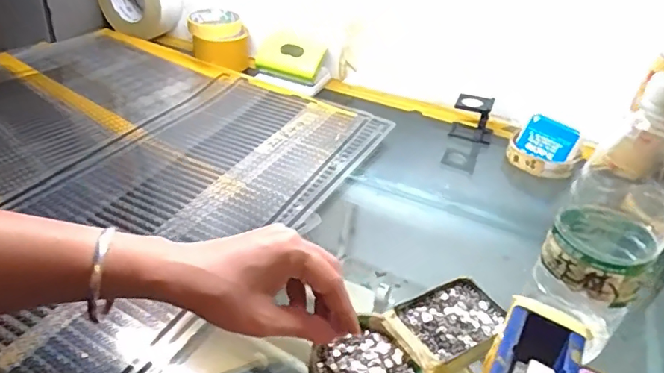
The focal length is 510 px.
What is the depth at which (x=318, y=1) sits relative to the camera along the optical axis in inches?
43.33

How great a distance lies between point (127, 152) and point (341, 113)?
282 mm

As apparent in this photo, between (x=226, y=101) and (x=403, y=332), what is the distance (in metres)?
0.442

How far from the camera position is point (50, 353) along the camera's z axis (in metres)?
0.365

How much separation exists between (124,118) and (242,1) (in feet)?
1.500

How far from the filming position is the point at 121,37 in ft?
2.989

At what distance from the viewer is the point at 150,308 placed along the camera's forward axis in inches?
15.94

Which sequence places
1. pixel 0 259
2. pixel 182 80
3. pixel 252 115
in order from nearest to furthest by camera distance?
pixel 0 259 → pixel 252 115 → pixel 182 80

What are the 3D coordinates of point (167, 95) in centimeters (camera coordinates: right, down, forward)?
(-24.0, -13.3, 72.8)

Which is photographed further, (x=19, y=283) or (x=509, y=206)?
(x=509, y=206)

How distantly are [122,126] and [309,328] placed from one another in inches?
16.92

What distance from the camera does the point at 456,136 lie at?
27.64 inches

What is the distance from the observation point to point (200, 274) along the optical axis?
1.017 ft

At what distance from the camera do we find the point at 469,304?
1.455 feet

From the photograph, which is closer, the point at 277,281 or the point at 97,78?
the point at 277,281

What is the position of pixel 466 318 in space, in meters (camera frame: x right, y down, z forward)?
(0.108, 0.106, 0.427)

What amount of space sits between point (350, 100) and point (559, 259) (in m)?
0.482

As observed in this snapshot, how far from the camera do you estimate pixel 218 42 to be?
797mm

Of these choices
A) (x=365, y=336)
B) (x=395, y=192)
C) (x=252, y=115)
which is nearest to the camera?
(x=365, y=336)

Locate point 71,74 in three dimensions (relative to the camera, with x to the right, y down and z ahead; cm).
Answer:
(-41.5, -17.7, 78.3)

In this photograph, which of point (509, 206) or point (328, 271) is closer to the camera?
point (328, 271)

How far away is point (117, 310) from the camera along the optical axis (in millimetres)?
395

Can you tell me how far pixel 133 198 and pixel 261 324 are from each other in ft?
0.907
